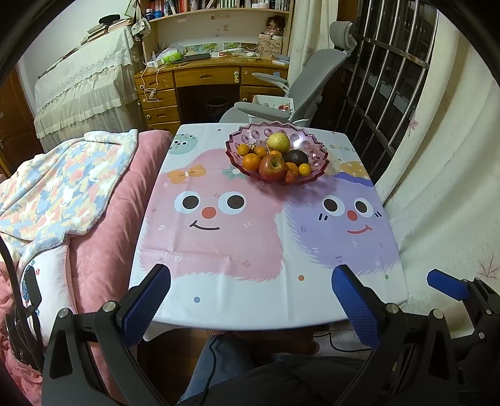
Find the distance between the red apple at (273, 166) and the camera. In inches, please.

16.9 inches

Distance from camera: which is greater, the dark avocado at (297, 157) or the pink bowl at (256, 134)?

the pink bowl

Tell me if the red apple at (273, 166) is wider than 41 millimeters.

yes

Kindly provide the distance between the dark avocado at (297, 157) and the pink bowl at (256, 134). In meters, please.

0.160 meters

